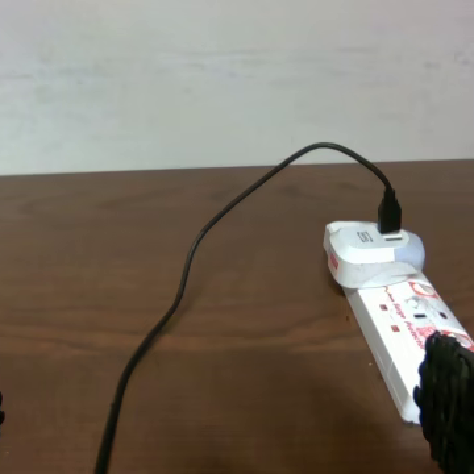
Input: Estimate the distance from the camera to the white adapter at x=375, y=261. Answer in meters.
Output: 0.320 metres
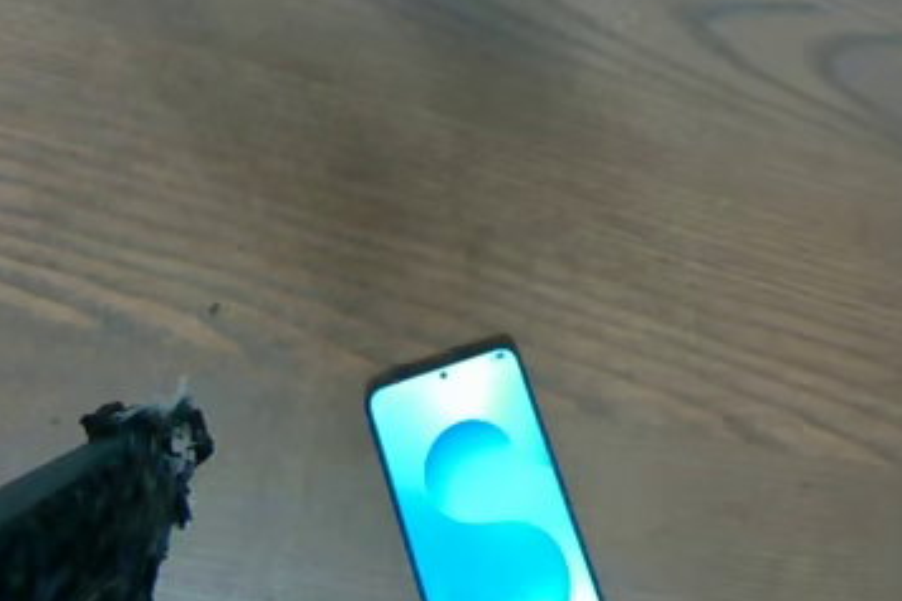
Input: Estimate the distance from the camera to the phone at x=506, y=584. Answer in meters.
Output: 0.362 metres
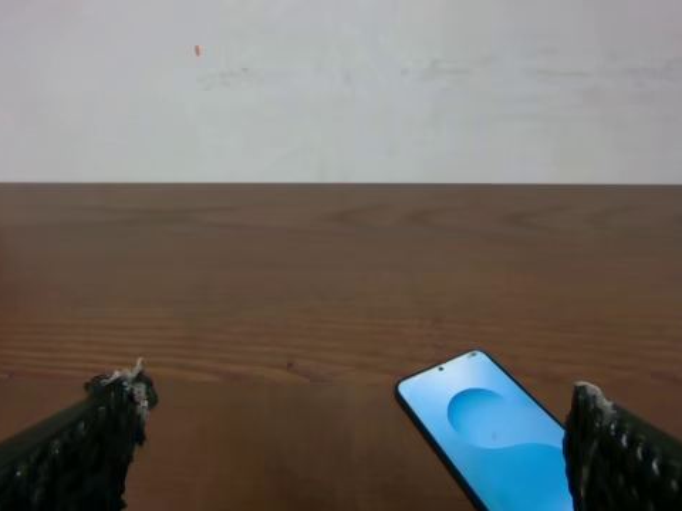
Input: Estimate the distance from the camera to the phone. Answer in meters.
Output: 0.275 metres
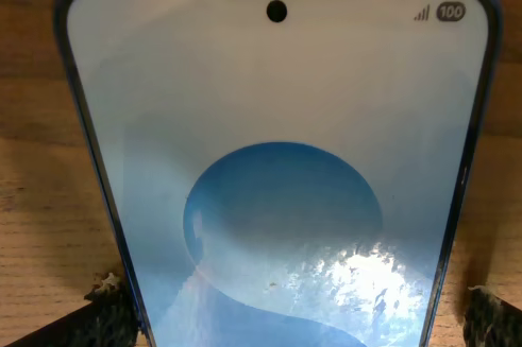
Input: Estimate the distance from the camera to the phone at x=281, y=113. Answer in meters.
Output: 0.065 metres
